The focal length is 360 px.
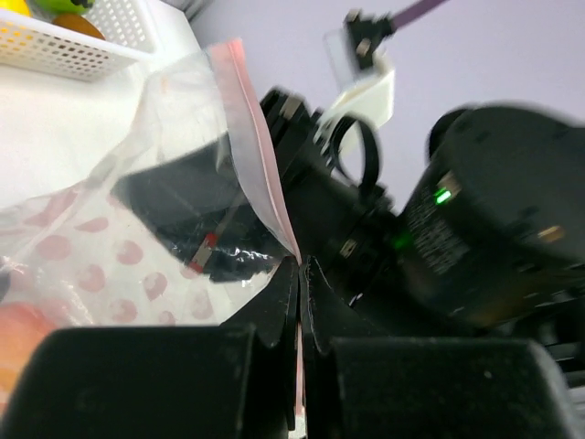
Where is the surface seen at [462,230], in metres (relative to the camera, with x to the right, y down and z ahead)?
(0.051, 0.003, 0.111)

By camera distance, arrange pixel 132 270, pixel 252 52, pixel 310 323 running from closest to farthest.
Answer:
pixel 310 323 < pixel 132 270 < pixel 252 52

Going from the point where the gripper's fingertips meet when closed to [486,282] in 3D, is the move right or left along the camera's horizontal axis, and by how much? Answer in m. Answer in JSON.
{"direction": "right", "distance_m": 0.059}

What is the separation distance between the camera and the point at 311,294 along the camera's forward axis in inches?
4.03

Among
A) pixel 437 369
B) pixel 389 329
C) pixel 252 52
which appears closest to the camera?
pixel 437 369

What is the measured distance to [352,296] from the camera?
160 mm

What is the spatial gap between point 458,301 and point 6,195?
40.7 cm

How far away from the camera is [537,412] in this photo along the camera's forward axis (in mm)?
29

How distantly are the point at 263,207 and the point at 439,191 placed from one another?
0.07m

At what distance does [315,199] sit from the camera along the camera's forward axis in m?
0.17

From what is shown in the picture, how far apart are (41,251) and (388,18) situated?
32.8 cm

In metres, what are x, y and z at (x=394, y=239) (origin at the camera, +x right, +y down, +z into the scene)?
(0.042, 0.008, 0.154)

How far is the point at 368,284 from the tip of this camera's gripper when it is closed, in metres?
0.03

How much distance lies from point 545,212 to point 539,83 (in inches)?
21.87

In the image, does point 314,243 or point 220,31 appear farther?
point 220,31

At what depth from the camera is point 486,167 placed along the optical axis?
107 millimetres

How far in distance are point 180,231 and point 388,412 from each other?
0.17 meters

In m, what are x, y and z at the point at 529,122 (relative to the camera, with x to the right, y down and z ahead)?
(0.075, -0.031, 0.113)

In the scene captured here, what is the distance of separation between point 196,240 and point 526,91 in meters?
0.57

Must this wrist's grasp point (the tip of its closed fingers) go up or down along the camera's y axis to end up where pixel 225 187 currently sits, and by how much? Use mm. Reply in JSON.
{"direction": "up", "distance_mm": 36}

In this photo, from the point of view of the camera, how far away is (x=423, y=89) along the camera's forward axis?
1.967 feet

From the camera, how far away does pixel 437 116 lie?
1.948 ft

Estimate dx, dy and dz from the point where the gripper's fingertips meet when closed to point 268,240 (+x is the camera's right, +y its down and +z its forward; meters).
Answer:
(-0.014, -0.010, 0.016)

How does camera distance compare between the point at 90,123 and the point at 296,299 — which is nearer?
the point at 296,299

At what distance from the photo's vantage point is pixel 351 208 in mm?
168

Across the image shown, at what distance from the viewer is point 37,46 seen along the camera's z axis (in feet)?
1.22

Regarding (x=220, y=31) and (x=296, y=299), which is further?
(x=220, y=31)
